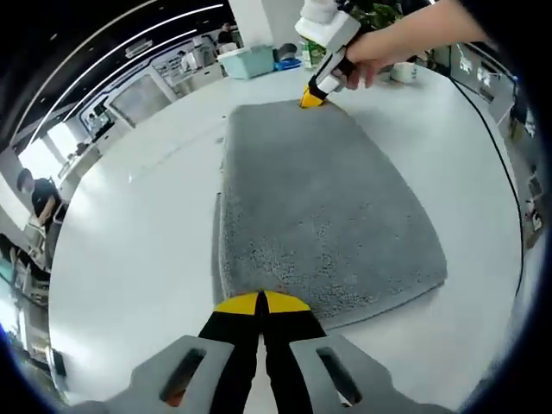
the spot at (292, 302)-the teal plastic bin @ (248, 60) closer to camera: spot at (292, 302)
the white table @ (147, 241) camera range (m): 0.182
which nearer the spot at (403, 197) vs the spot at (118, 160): spot at (403, 197)
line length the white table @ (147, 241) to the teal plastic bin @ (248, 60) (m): 0.675
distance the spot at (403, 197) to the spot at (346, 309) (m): 0.105
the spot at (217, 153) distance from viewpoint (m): 0.254
